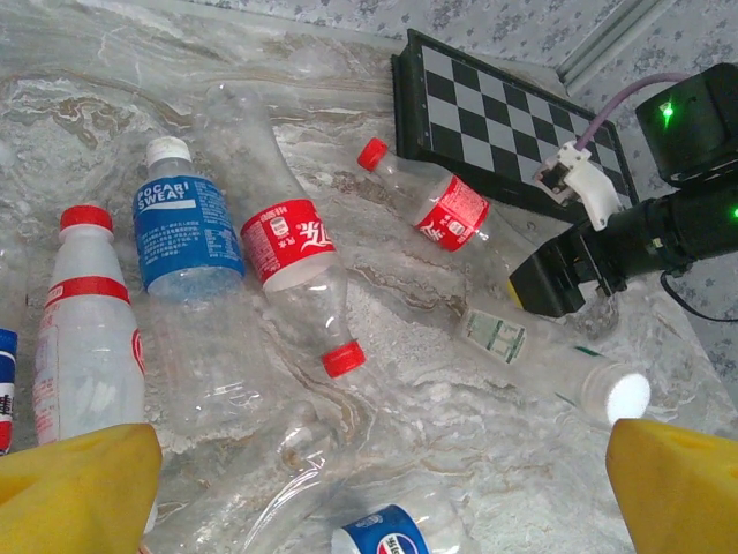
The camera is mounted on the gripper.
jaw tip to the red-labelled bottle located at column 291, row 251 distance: 9 inches
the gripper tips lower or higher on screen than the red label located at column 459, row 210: lower
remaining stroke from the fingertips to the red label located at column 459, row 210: 13 inches
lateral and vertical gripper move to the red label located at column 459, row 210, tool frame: right by 3 inches / down by 2 inches
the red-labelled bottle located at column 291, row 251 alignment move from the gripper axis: left by 2 inches / down by 2 inches
